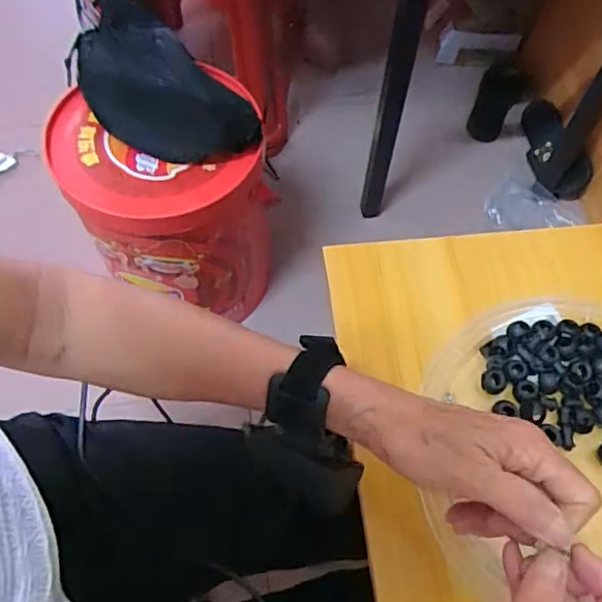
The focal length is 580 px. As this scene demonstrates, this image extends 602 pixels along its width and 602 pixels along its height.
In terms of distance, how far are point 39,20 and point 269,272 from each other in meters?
1.212

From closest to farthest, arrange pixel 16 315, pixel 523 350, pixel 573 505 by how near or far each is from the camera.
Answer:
pixel 573 505 < pixel 16 315 < pixel 523 350

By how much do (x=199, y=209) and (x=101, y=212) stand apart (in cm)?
10.6

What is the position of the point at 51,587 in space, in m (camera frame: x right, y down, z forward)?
(-0.165, 0.190, 0.406)

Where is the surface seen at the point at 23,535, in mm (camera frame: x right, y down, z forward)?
(-186, 157, 410)

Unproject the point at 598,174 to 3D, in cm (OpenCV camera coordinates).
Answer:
(53.8, -22.9, 100.9)

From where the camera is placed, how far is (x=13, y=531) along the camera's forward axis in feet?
1.330

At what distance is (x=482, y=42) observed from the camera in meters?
1.197

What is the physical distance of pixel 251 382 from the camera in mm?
330

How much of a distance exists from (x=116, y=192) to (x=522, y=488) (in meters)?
0.555

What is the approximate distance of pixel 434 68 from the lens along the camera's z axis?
1278mm

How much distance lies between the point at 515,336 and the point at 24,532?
1.207 feet

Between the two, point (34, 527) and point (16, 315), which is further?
point (34, 527)

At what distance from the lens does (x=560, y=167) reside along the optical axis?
1052mm

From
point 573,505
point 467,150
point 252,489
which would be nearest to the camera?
point 573,505

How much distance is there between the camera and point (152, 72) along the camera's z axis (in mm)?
652

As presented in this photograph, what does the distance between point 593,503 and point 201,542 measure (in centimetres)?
32.1

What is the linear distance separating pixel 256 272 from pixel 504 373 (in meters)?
0.509

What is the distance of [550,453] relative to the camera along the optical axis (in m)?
0.278

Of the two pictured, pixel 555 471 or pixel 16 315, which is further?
pixel 16 315

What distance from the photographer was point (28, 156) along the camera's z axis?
1107 mm

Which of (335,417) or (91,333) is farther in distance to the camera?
(91,333)

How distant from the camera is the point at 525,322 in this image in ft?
1.405
